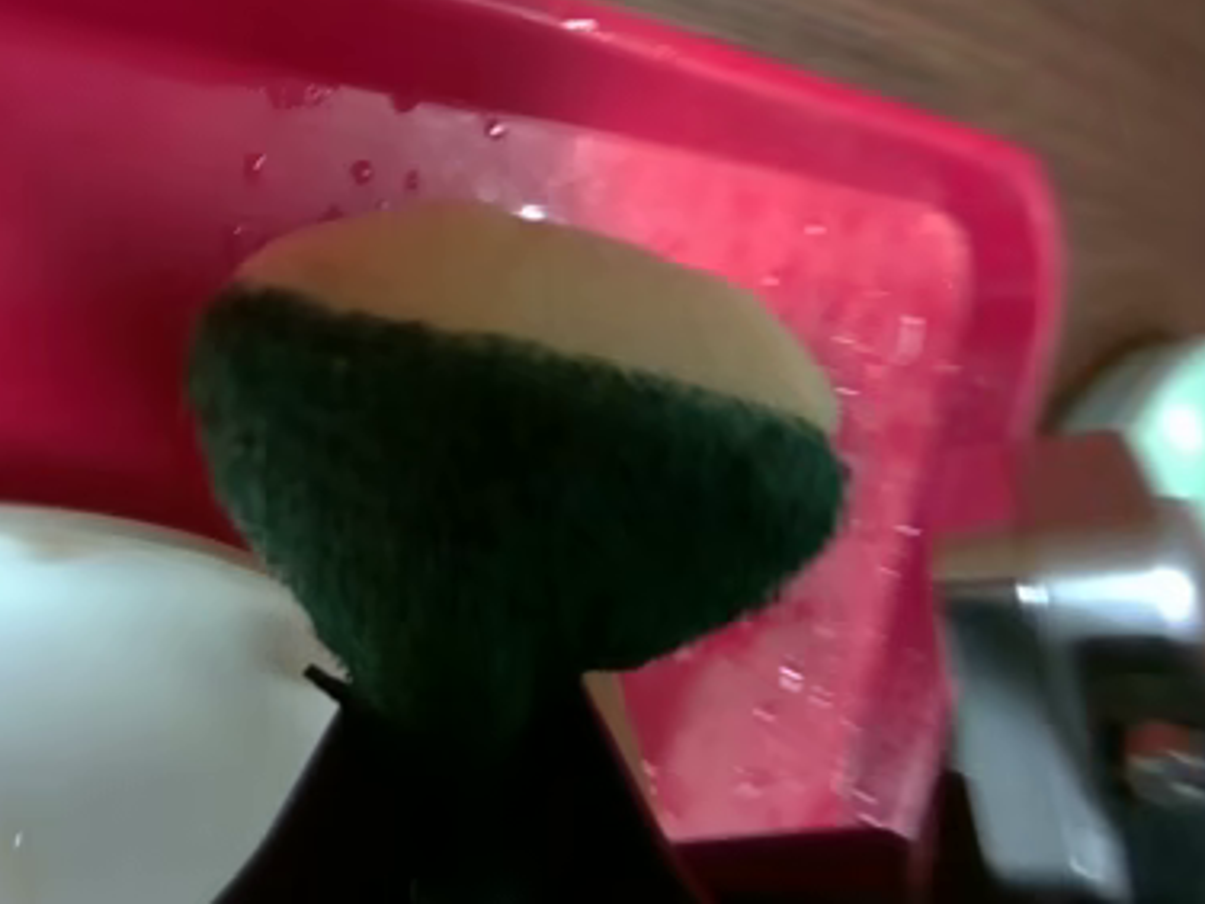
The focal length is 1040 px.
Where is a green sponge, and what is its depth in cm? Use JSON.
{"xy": [523, 504], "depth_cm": 7.4}
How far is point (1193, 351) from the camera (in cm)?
31.9
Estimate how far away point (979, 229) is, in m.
0.229
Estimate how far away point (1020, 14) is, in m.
0.235
